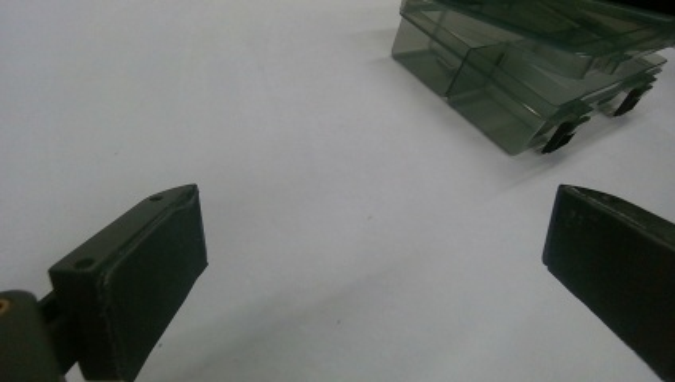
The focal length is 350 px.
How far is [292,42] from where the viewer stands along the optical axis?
26.6cm

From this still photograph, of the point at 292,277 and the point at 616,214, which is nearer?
the point at 616,214

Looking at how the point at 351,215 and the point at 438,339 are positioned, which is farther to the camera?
the point at 351,215

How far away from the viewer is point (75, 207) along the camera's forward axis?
0.472ft

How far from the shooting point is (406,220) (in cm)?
17.5

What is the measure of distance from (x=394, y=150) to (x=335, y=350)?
12.1 cm

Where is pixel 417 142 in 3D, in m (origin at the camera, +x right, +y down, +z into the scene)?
(0.050, -0.031, 0.217)

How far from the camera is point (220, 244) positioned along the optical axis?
5.77 inches

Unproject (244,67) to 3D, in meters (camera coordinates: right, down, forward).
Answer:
(-0.063, -0.083, 0.232)

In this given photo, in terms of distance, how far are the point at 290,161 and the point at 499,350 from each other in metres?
0.13

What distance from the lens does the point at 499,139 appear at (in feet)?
0.74

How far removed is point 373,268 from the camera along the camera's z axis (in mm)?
154

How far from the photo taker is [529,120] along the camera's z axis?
0.20m

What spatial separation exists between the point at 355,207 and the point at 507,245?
8.1cm

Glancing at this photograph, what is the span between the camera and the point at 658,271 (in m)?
0.07

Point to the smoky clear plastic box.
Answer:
(540,72)

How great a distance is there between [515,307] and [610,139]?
0.662ft

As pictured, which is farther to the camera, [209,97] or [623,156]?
[623,156]
